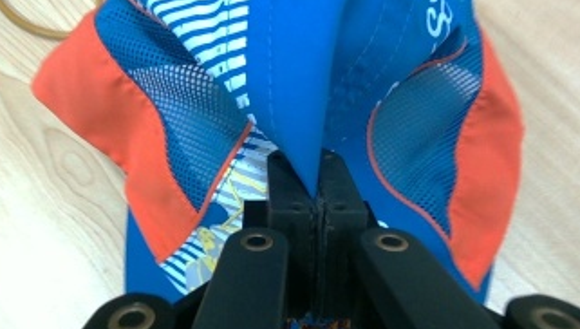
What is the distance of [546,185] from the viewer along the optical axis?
20.1 centimetres

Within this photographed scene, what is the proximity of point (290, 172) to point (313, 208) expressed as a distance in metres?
0.02

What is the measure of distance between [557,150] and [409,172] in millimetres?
113

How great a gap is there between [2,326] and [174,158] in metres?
0.16

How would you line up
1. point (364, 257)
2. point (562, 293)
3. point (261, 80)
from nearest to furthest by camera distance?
point (364, 257) → point (261, 80) → point (562, 293)

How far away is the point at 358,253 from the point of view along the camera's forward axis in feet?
0.24

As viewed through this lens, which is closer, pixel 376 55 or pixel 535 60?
pixel 376 55

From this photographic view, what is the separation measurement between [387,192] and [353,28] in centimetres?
5.7

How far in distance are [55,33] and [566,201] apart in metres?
0.30

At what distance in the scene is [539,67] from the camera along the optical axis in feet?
0.70

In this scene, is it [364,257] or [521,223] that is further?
[521,223]

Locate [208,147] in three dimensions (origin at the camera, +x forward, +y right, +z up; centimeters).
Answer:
(13.1, -2.7, 0.6)

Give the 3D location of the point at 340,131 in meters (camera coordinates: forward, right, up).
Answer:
(0.127, 0.016, 0.011)

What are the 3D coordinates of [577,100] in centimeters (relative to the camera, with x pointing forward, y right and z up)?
(20.8, 14.8, 3.3)

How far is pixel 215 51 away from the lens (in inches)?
3.73

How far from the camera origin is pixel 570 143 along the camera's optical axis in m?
0.20

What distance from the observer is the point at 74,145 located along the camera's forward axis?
218mm

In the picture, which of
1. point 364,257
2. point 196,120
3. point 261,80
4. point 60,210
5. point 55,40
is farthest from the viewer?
point 55,40

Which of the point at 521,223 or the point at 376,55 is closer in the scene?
the point at 376,55

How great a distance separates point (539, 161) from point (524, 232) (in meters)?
0.04

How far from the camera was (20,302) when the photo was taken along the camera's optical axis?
0.20m

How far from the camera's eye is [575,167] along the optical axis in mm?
202

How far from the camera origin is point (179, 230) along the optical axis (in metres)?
0.14
